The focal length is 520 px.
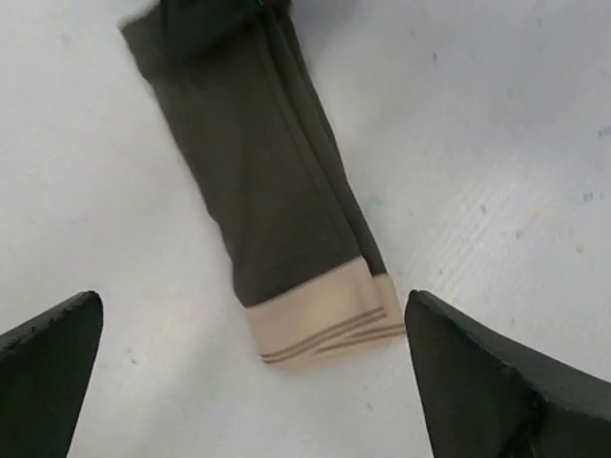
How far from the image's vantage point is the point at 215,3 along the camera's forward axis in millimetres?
239

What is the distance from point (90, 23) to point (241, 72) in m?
0.104

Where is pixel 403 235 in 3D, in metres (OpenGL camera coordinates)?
(0.058, -0.003, -0.312)

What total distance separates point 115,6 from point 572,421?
0.336m

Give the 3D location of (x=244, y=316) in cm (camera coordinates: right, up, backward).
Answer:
(-3.6, -5.1, -30.8)

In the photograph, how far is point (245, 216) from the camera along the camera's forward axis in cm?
30.7

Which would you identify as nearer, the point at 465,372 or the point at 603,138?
the point at 465,372

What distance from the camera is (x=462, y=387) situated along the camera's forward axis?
0.352 feet

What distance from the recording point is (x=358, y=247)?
0.299 metres

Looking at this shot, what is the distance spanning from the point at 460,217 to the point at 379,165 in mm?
57

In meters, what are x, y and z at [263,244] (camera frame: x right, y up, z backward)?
(-0.025, -0.009, -0.306)

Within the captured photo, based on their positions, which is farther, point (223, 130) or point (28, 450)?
point (223, 130)

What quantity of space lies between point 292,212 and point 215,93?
0.278 ft

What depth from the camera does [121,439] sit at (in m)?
0.303

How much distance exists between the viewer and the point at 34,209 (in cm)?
31.0

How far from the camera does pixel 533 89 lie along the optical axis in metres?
0.318

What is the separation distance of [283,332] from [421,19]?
0.207m

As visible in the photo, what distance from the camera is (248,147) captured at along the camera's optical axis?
30.5 centimetres

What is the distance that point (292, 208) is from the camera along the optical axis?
30.5cm

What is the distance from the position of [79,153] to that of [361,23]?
190 millimetres
